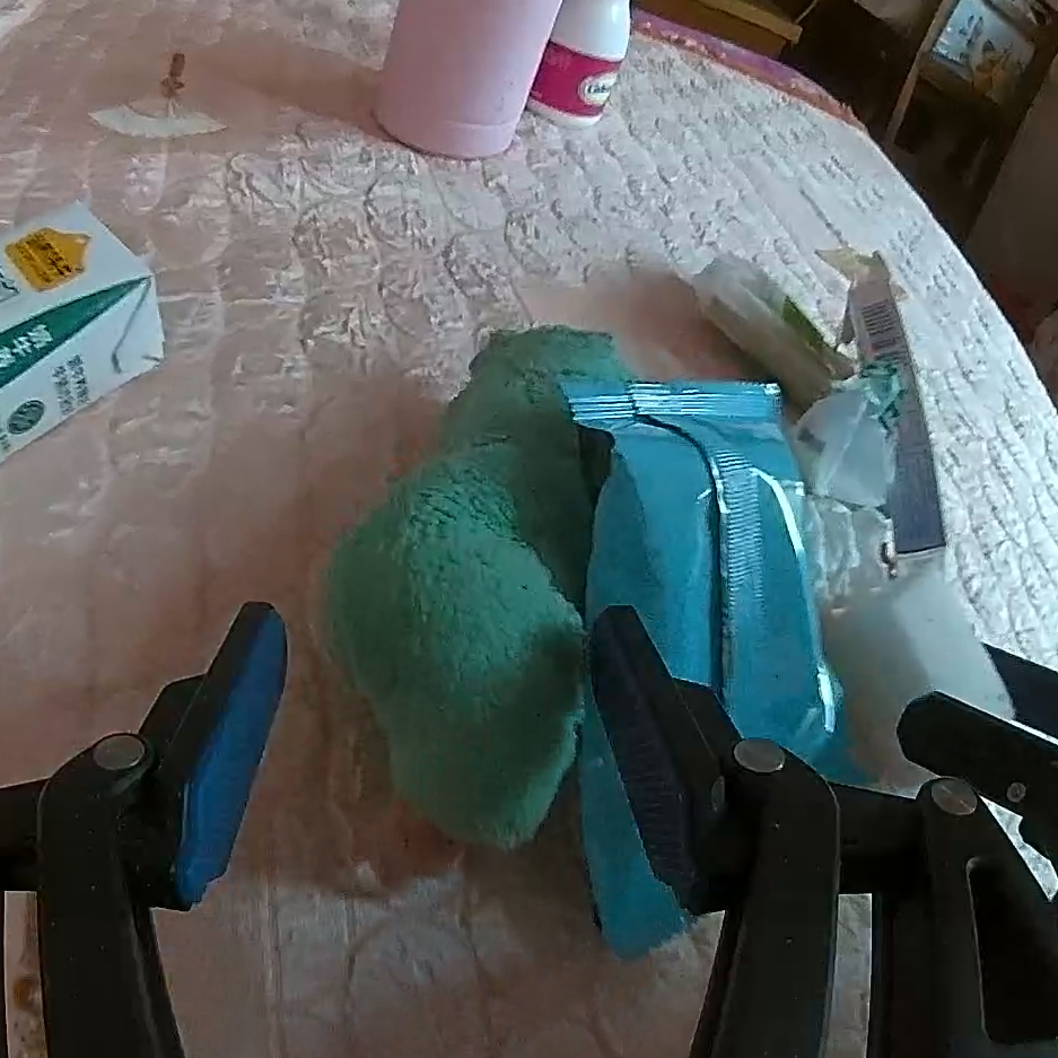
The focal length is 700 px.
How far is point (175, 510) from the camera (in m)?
0.168
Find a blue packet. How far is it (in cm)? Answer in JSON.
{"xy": [706, 554], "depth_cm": 12.8}
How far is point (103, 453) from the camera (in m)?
0.172
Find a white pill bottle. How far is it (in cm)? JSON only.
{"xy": [599, 33], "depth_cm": 30.6}
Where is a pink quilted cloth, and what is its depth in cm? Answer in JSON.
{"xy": [332, 226], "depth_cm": 24.8}
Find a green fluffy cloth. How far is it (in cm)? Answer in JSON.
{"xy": [466, 588], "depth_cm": 11.9}
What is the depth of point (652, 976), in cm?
12.2
